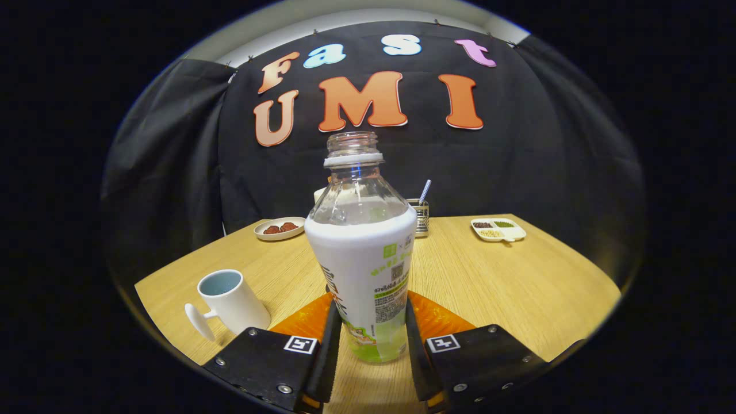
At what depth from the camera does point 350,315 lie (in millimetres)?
99

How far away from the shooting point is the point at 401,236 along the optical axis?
79 mm

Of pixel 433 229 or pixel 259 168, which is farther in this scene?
pixel 259 168

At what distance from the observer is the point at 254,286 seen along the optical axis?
0.950 ft

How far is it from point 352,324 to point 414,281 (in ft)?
0.715

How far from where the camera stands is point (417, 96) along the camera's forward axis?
0.528 meters

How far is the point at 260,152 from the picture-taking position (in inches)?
28.51

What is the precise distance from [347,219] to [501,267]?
0.352m

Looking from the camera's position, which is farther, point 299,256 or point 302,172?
point 302,172

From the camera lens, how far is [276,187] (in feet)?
2.503

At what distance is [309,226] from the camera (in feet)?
0.270

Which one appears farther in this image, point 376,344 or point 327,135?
point 327,135

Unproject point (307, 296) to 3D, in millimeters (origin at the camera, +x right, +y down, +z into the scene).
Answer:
(-108, 156, 271)

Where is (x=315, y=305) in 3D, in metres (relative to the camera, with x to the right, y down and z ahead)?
(-0.041, 0.074, 0.115)

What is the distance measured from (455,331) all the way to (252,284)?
1.213 ft

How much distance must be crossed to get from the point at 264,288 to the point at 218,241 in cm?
44.2

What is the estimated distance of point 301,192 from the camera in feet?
2.429

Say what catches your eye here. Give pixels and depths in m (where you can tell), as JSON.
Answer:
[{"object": "bottle", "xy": [363, 253], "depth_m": 0.075}, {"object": "wire holder", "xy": [421, 217]}, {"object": "table", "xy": [506, 282], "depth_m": 0.242}, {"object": "divided tray", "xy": [498, 229], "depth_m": 0.432}, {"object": "white cup", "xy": [230, 301], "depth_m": 0.147}, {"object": "small plate", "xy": [280, 228]}]
